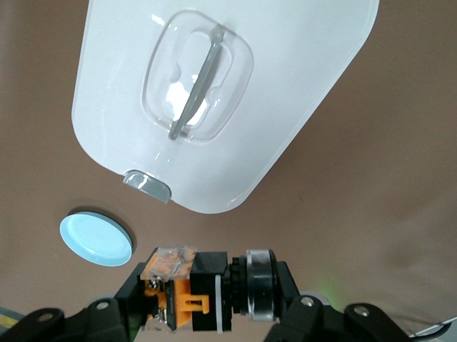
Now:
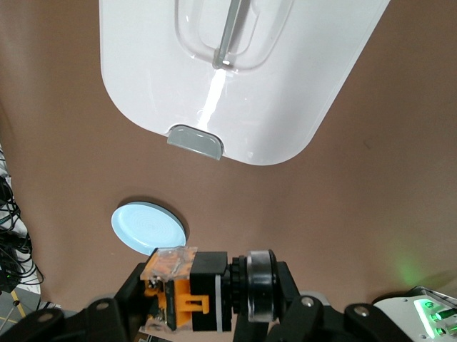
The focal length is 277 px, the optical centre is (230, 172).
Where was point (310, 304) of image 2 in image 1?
on the gripper
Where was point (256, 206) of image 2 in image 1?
[201, 232]
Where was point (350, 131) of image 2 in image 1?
[287, 183]
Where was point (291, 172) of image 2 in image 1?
[235, 208]
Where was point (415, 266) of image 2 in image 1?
[331, 298]
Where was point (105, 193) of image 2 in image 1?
[57, 199]
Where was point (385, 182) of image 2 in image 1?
[312, 228]
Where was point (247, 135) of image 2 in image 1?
[193, 188]
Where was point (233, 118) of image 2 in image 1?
[182, 174]
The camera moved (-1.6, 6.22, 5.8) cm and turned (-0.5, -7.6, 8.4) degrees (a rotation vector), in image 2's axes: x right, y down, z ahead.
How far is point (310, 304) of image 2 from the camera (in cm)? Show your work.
Same point in image 1: it moves with the camera, so can't triangulate
Estimated depth ≈ 10.8 cm
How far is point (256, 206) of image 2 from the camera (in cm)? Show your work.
Same point in image 1: (201, 232)
Lens distortion: small
With the camera's turn undone = (201, 232) rotated by (0.5, 7.6, -8.4) degrees = (247, 230)
Parallax in y = 230 − 206 = 24 px
Pixels from centre = 230 − 172 = 58 px
Depth = (focal length × move down − pixels from centre × move ahead) ÷ parallax = (277 × 6.22 − 58 × 5.8) ÷ 24 = (1722.94 − 336.4) ÷ 24 = 1386.54 ÷ 24 = 57.8 cm
